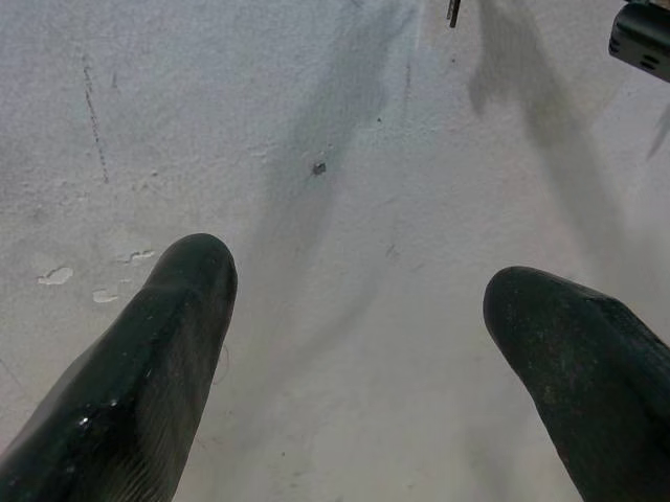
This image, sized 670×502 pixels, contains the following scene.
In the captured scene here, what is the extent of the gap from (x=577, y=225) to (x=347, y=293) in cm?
18.4

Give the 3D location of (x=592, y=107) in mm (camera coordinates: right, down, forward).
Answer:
(159, -89, 263)

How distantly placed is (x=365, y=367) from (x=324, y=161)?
0.573 feet

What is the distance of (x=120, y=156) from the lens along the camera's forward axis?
193 mm

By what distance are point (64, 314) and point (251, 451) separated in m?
0.187

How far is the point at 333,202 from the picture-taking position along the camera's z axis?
0.242 m

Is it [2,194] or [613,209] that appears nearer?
[2,194]

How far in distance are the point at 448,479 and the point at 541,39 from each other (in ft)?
1.484

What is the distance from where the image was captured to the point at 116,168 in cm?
19.5

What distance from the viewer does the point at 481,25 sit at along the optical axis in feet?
0.703

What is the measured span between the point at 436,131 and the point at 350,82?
6.0 cm

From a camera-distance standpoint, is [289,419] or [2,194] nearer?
[2,194]

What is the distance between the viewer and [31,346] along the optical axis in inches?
9.04

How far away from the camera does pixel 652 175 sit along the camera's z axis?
1.034 feet

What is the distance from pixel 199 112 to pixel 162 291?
0.465 feet

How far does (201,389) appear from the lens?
8.0 cm

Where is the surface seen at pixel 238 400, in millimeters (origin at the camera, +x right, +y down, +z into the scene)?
(-71, 107, 303)

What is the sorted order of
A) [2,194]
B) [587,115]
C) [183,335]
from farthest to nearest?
[587,115], [2,194], [183,335]

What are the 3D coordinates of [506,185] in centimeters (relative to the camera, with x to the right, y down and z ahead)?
(10.9, -4.2, 27.6)

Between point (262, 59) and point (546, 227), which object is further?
point (546, 227)

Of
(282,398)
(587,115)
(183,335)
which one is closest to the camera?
(183,335)

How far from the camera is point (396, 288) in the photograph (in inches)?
11.59

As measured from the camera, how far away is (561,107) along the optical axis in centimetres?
25.7
